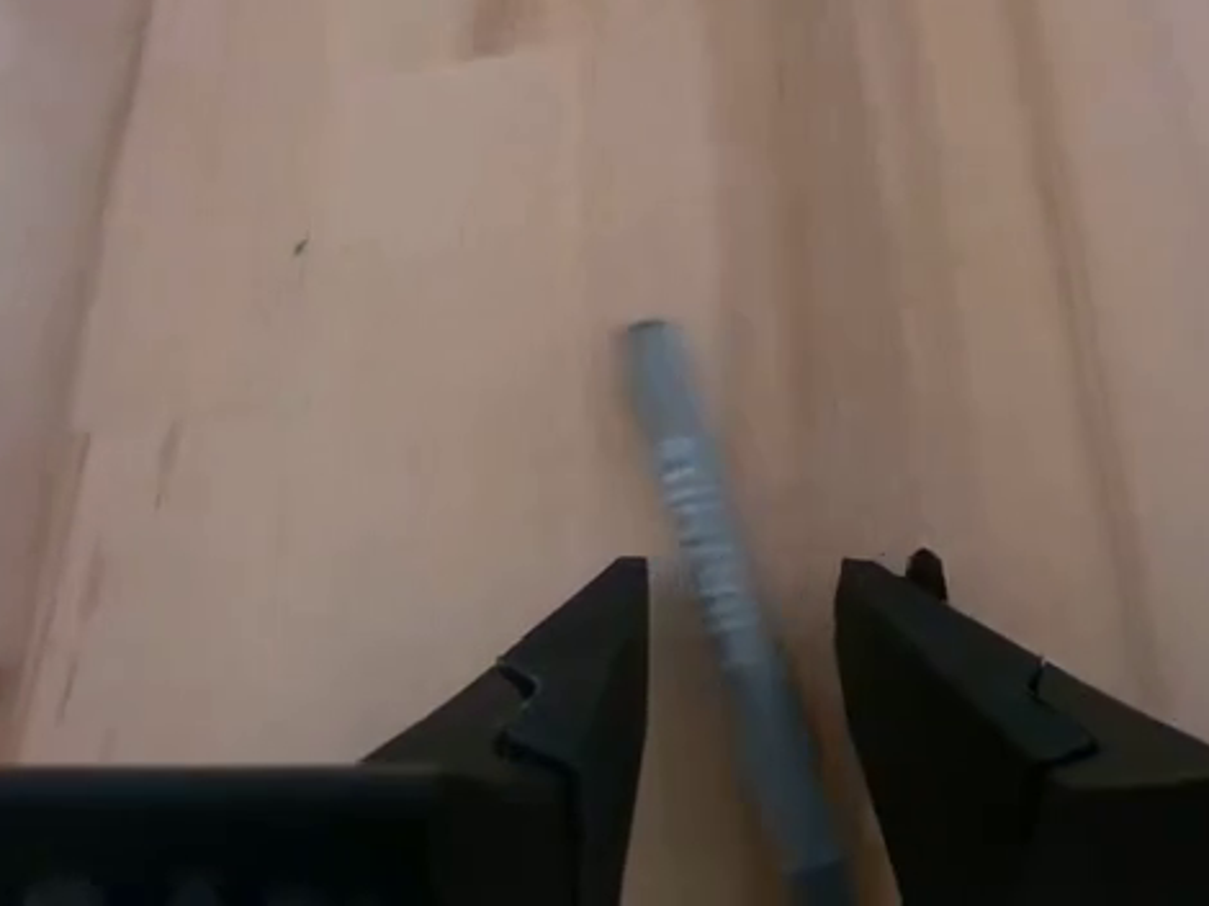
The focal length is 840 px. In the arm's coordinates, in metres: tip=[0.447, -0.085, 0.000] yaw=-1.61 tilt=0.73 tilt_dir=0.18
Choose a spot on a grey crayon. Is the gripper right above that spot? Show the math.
Grey crayon: pixel (772, 737)
Going straight down, the gripper lands at: (752, 591)
Gap right in the picture ≈ 0.002 m
Gap up in the picture ≈ -0.019 m
Picture right, in the arm's axes = (cos(yaw), sin(yaw)) = (cos(-1.61), sin(-1.61)) = (-0.039, -0.999)
Picture up, in the arm's axes = (-sin(yaw), cos(yaw)) = (0.999, -0.039)
Move = gap right × picture right + gap up × picture up = 0.002 × (-0.039, -0.999) + (-0.019) × (0.999, -0.039) = (-0.019, -0.001) m
Target = tip + move = (0.447, -0.085) + (-0.019, -0.001) = (0.428, -0.086) m
Distance to move = √((-0.019)² + (-0.001)²) = 0.019 m
Lined up (within 0.02 m)? 0.019 < 0.02, so yes
